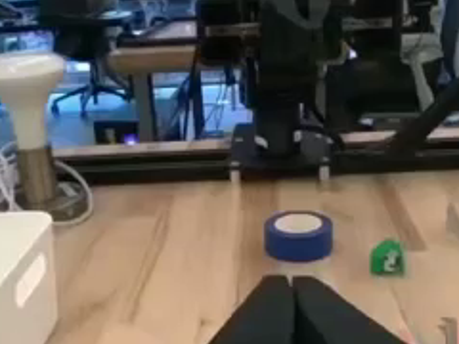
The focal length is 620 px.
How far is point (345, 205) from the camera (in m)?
0.661
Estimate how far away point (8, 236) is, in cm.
47.4
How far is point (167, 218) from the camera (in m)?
0.659
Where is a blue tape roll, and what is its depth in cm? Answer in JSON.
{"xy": [297, 228], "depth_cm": 55.7}
